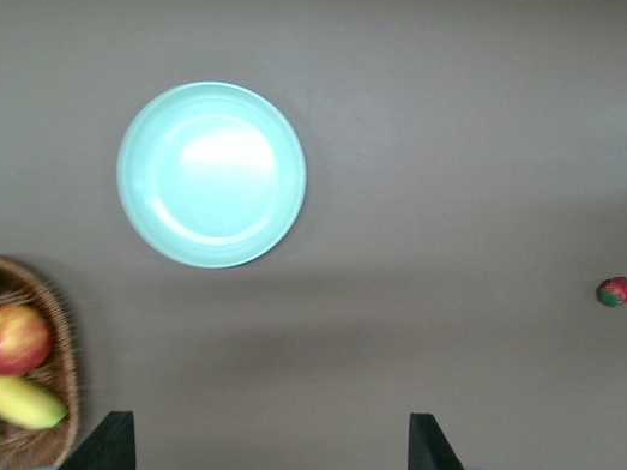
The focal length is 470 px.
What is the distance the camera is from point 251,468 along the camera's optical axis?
0.55 meters

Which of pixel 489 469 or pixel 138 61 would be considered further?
pixel 489 469

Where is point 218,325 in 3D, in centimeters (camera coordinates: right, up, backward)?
(-11.0, -10.5, -53.5)

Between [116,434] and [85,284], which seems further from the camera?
[85,284]

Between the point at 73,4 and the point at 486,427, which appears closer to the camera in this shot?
the point at 73,4

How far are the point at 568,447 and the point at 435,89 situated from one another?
466 mm

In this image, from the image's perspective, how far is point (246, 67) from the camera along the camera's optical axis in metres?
0.51

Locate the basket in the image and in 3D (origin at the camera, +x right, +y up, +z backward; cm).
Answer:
(61, 368), at (-28.3, -15.1, -50.9)

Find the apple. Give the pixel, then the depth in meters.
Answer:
[7, 338], 0.453 meters

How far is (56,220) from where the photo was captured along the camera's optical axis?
515mm

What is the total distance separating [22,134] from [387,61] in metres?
0.41

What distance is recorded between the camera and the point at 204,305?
53.2cm

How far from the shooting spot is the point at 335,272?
21.17 inches

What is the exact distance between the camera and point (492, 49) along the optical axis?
20.75 inches

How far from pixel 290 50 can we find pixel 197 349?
0.35 metres

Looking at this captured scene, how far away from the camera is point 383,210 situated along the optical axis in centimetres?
53.5

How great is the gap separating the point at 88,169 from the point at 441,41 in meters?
0.42

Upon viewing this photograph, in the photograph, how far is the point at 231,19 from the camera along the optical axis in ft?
1.67

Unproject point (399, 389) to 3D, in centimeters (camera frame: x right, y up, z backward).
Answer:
(10.3, -18.5, -55.3)
